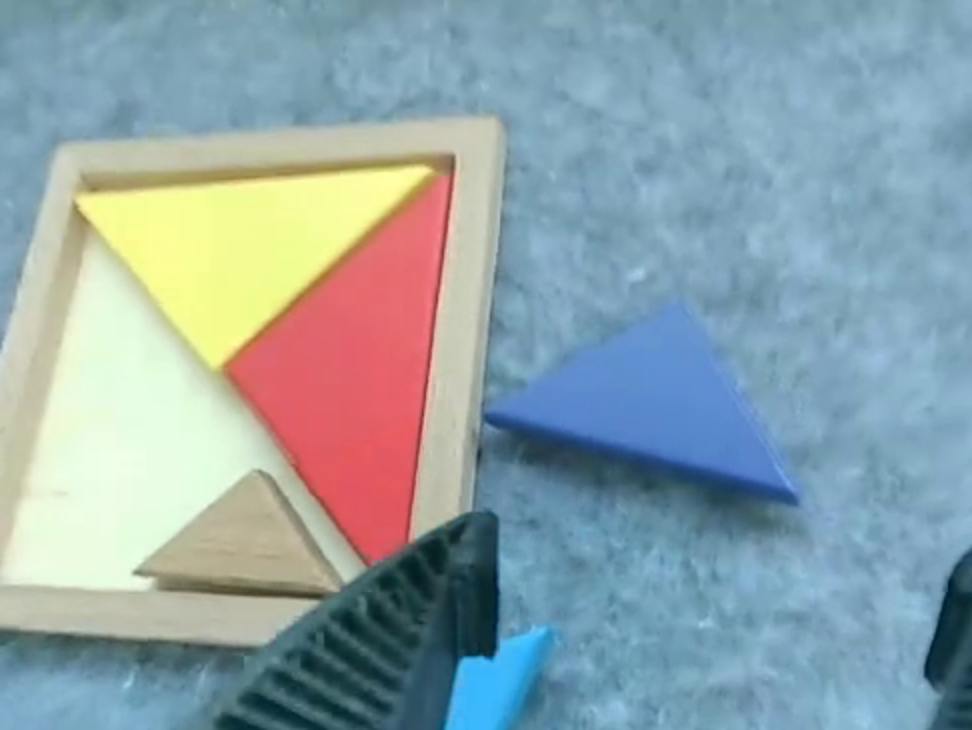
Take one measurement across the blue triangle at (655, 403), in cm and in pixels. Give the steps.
Actual size ≈ 3.4 cm
Edge pixels: (640, 463), (681, 306)
Size in the image = √((681 − 640)² + (463 − 306)²) = 162 px
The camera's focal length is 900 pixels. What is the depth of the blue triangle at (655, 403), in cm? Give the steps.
Distance from the camera = focal length × actual size ÷ size in the image = 900 × 3.4 ÷ 162 = 18.9 cm
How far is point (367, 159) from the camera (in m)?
0.214
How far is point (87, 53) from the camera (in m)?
0.259
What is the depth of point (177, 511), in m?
0.203
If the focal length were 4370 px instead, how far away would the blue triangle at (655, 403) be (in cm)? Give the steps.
Distance from the camera = focal length × actual size ÷ size in the image = 4370 × 3.4 ÷ 162 = 91.7 cm
